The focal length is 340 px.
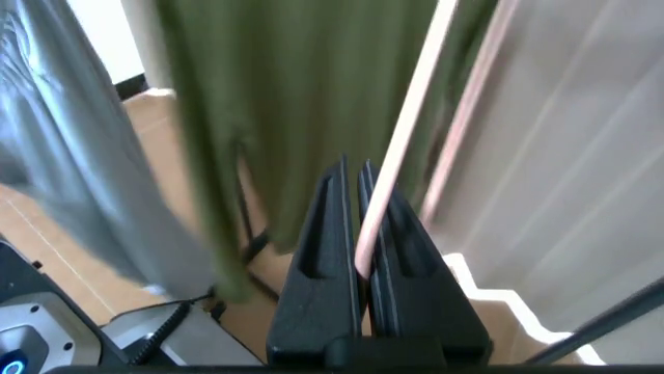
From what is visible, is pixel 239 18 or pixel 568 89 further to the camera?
pixel 568 89

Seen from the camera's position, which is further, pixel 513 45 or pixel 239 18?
pixel 513 45

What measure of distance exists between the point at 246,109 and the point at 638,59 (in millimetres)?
612

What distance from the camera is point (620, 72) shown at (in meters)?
0.549

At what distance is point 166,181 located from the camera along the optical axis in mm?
1188

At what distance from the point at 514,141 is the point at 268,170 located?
0.541 m

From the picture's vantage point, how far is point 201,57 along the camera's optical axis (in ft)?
1.247

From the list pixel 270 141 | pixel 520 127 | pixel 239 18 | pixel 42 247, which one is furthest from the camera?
pixel 42 247

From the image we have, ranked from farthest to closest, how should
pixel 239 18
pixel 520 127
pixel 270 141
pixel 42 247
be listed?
pixel 42 247 > pixel 520 127 > pixel 270 141 > pixel 239 18

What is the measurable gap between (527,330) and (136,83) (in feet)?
5.740

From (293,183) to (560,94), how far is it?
51.8cm

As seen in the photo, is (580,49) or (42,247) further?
(42,247)

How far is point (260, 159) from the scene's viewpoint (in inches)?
20.23

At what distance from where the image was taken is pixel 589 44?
545 mm

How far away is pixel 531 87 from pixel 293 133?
0.469m

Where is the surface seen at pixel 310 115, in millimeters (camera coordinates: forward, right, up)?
(502, -31, 109)

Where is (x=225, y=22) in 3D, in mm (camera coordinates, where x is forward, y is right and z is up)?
(360, -114, 180)

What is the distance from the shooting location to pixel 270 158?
523 mm

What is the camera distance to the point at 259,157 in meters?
0.511

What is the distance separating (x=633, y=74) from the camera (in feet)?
1.779

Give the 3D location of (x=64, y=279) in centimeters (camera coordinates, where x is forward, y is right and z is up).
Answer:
(94.7, -76.1, -26.0)

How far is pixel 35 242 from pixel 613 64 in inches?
58.72

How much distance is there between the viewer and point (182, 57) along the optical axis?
370mm
